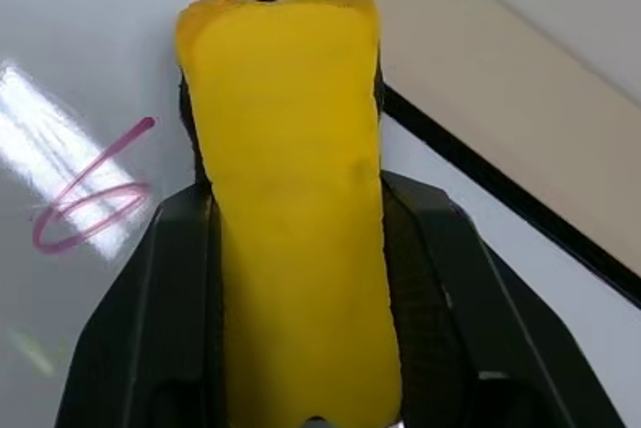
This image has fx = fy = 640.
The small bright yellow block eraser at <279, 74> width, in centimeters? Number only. 2.3
